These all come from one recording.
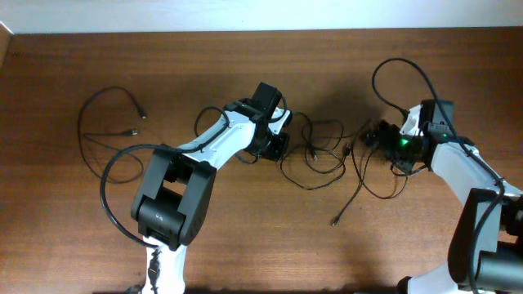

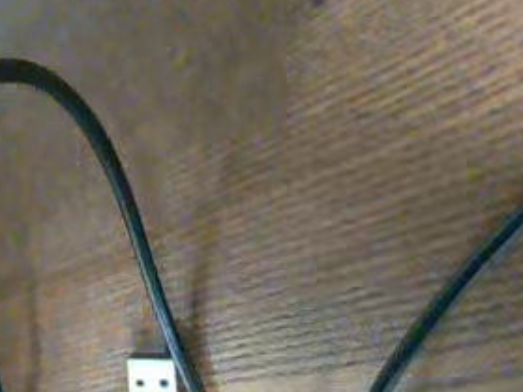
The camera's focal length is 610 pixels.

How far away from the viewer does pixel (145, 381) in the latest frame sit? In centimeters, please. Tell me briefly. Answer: About 15.5 cm from the camera.
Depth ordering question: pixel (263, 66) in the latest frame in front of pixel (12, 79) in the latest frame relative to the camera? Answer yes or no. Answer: yes
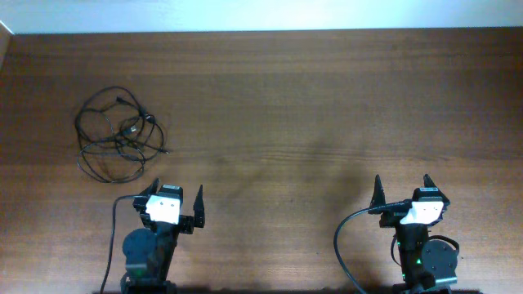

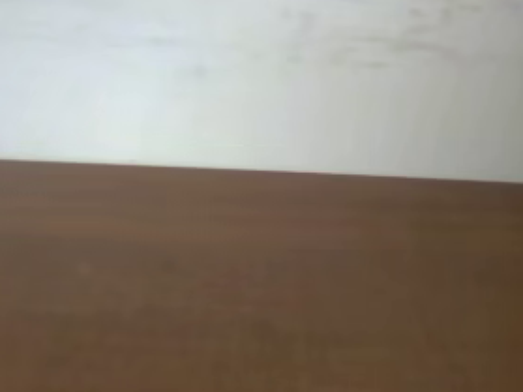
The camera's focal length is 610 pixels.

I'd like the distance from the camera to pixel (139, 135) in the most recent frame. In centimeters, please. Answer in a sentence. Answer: I'd say 62.7 cm.
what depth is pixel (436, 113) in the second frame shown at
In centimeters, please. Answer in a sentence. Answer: The depth is 11.1 cm.
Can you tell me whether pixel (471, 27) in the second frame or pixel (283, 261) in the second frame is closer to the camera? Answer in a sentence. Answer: The closer one is pixel (471, 27) in the second frame.
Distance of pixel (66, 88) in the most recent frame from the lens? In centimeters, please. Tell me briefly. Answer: Close to 61.1 cm.
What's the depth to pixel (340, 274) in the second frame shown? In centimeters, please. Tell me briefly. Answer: Close to 12.6 cm.
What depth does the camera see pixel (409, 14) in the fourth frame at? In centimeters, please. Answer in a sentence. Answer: Its depth is about 57.0 cm.
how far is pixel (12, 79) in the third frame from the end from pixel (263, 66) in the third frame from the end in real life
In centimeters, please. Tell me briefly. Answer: Close to 8.1 cm.
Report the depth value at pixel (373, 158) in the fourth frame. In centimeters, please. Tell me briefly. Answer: Estimated at 63.0 cm.
